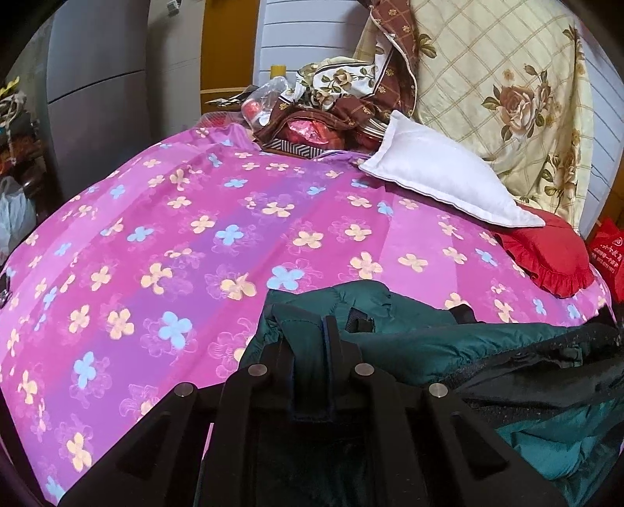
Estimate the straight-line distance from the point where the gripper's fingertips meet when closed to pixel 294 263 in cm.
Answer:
15.4

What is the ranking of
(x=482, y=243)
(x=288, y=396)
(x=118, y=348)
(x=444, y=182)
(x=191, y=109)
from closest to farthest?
(x=288, y=396)
(x=118, y=348)
(x=482, y=243)
(x=444, y=182)
(x=191, y=109)

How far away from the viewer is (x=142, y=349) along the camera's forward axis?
0.176 meters

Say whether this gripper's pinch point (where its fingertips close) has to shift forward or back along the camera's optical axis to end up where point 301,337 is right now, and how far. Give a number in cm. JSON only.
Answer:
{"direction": "back", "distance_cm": 2.6}

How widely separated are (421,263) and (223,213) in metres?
0.294

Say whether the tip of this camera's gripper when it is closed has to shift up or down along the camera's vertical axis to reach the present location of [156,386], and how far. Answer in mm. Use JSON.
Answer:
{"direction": "down", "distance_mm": 73}

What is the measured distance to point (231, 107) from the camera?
0.671 metres

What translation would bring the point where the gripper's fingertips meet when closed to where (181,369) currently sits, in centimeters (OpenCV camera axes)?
(-11.4, 5.9, 4.1)

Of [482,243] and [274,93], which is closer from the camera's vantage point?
[482,243]

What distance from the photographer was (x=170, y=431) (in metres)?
0.046

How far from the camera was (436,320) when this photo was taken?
20.2 centimetres

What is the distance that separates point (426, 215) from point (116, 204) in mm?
582

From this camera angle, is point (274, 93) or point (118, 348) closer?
point (118, 348)

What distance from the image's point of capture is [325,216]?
35.8 cm

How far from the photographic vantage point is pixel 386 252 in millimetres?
312

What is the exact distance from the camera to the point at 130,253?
0.261 metres

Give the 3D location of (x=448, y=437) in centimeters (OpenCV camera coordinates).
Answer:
(3.6, 4.7, 4.4)

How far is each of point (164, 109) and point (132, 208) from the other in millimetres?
1294

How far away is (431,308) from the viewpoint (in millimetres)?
214

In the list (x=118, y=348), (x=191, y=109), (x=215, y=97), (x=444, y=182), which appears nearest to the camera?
(x=118, y=348)

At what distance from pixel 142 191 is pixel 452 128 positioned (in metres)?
0.885

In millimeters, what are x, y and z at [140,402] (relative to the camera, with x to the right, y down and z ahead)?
(-148, 121, 139)

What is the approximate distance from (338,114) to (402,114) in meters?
0.208

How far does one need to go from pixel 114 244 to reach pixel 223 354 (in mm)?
251

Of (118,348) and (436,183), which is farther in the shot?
(436,183)

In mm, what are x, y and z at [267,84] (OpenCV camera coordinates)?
(-149, -589, 628)

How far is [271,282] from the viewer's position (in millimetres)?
255
